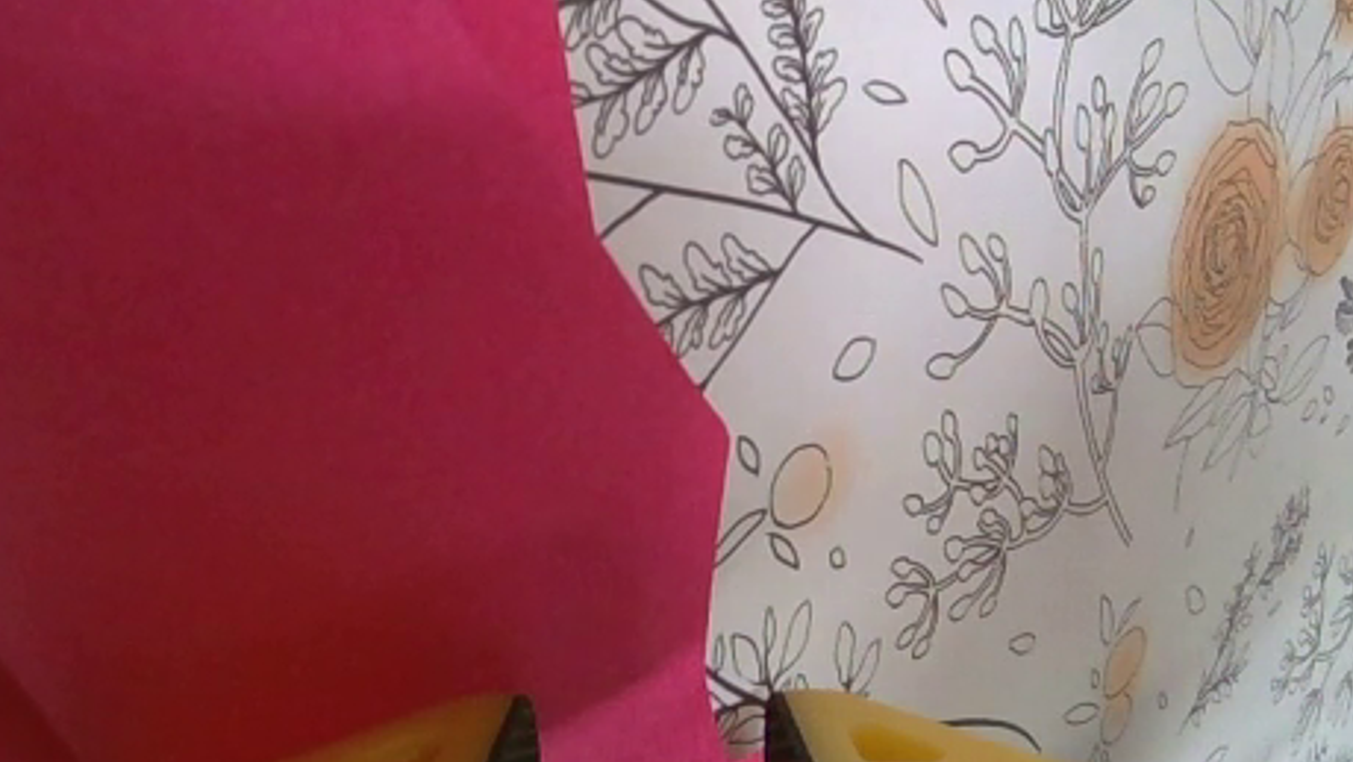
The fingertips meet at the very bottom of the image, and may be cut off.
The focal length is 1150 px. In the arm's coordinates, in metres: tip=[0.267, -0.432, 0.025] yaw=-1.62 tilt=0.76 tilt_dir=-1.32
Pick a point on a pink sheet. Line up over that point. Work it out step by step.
Pink sheet: at (130, 198)
Going straight down, the gripper lands at: (599, 707)
Offset right in the picture ≈ -0.033 m
Offset up in the picture ≈ 0.047 m
Picture right, in the arm's axes = (cos(yaw), sin(yaw)) = (cos(-1.62), sin(-1.62)) = (-0.049, -0.999)
Picture up, in the arm's axes = (-sin(yaw), cos(yaw)) = (0.999, -0.049)
Move = offset right × picture right + offset up × picture up = -0.033 × (-0.049, -0.999) + 0.047 × (0.999, -0.049) = (0.049, 0.031) m
New position = tip + move = (0.267, -0.432) + (0.049, 0.031) = (0.316, -0.401) m
Distance to move = √(0.049² + 0.031²) = 0.058 m
Lined up before moving (within 0.02 m)? 0.058 ≥ 0.02, so no
